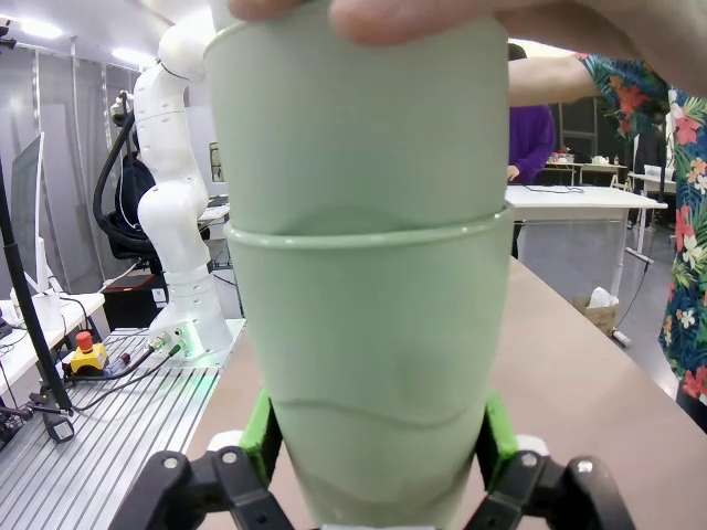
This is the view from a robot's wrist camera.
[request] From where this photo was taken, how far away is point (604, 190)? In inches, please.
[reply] 81.6 inches
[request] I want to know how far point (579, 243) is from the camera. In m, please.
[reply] 2.346 metres
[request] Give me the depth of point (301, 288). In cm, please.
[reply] 7.5 centimetres
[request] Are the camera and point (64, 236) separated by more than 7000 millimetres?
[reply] no
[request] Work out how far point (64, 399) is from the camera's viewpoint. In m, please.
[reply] 0.504 metres
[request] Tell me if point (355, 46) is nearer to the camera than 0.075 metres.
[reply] yes
